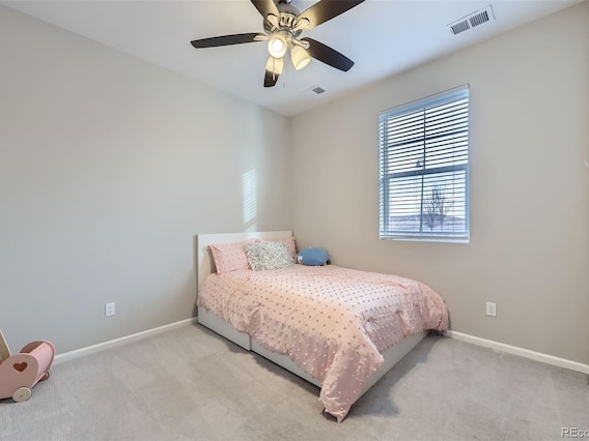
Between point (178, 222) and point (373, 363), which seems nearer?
point (373, 363)

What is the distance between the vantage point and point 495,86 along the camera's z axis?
229cm

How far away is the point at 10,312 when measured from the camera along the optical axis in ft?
6.54

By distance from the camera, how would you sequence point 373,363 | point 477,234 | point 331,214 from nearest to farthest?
point 373,363
point 477,234
point 331,214

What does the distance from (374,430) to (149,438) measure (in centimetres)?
117

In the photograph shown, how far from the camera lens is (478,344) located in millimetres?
2381

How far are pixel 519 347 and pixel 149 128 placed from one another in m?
3.77

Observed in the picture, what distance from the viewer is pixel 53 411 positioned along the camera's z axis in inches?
63.3

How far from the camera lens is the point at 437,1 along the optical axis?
6.25 feet

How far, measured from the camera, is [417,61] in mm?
2634

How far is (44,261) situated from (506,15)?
3967 millimetres

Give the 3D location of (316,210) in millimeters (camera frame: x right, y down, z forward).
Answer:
(304, -134, 3701)

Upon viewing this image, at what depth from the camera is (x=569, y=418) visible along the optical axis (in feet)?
4.91

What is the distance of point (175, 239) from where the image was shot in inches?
113

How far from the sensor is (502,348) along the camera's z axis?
7.43 ft

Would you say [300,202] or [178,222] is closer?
[178,222]

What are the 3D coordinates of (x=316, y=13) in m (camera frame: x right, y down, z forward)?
(0.13, -1.21, 1.60)

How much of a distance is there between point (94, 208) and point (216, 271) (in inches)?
51.2

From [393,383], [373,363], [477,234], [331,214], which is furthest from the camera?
[331,214]

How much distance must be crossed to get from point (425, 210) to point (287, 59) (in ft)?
6.50

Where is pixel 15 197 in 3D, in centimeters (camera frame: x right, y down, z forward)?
(-203, -17, 201)

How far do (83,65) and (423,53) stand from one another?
9.71ft

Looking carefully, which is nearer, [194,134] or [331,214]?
[194,134]
